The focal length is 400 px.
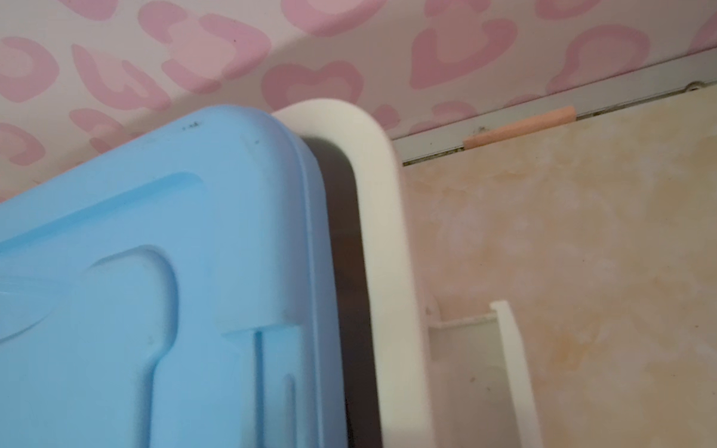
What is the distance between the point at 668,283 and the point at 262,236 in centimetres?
23.4

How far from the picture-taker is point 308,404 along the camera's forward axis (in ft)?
0.30

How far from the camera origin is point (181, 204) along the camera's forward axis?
0.13 metres

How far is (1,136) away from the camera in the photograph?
332 mm

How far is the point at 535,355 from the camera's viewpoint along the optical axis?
240 mm

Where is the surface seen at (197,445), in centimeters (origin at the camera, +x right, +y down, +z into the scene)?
(-4.4, 5.7, 10.3)

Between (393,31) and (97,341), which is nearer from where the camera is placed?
(97,341)

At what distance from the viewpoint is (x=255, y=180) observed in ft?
0.37

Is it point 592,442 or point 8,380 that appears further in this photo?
point 592,442

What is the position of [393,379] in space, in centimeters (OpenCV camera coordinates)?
(0.8, 3.4, 9.1)

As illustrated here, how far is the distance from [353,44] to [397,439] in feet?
0.76

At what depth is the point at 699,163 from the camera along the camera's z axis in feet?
0.79

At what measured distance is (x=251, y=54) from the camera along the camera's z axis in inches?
10.49

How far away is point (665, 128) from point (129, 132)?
38.1 cm

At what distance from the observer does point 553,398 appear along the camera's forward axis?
0.23 meters

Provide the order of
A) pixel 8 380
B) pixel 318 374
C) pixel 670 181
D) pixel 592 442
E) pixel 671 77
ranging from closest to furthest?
pixel 318 374, pixel 8 380, pixel 592 442, pixel 670 181, pixel 671 77

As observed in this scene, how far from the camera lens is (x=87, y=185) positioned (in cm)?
14.9

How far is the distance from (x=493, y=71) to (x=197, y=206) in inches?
9.10

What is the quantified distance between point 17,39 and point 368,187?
0.894 feet

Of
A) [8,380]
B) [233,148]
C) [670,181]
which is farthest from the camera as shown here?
[670,181]

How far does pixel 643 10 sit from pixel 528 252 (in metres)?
0.14

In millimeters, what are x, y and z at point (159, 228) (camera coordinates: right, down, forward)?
(-66, 2, 132)

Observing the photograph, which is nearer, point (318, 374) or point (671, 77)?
point (318, 374)
